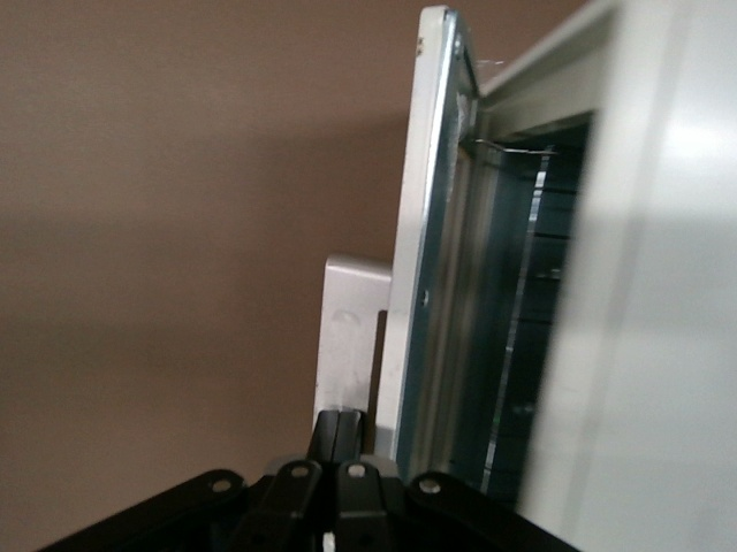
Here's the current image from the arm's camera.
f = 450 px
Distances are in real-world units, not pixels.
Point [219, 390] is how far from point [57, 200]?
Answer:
17.5 centimeters
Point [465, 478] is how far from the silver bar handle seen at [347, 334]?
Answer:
16.4 centimeters
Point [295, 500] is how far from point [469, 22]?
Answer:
29.9 centimeters
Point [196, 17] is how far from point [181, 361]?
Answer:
23.8 centimeters
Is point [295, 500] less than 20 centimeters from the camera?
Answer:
yes
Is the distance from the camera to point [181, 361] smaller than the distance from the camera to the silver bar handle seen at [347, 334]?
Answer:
no
